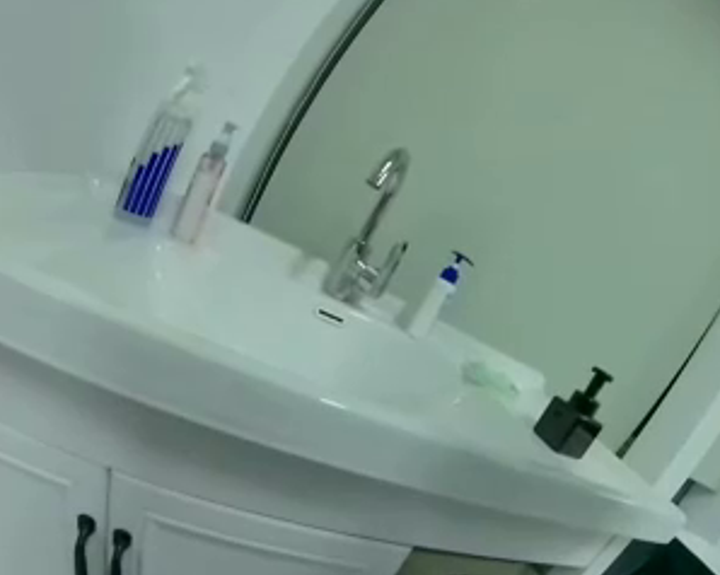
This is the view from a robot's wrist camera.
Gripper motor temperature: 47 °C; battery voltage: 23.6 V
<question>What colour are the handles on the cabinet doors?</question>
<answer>The cabinet door handles are black.</answer>
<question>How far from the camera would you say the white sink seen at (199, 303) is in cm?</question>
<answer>approximately 47.5 centimetres</answer>
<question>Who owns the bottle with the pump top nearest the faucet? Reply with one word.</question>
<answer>Unknown</answer>
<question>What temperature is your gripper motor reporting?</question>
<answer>My gripper motor is reporting 47 °C.</answer>
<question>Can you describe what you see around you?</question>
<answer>I'm looking at a bathroom vanity with a wide basin, a curved faucet and a large mirror behind it, all tilted in my view. Several bottles and pump dispensers stand along the back and side of the counter. Below are cabinet doors with handles.</answer>
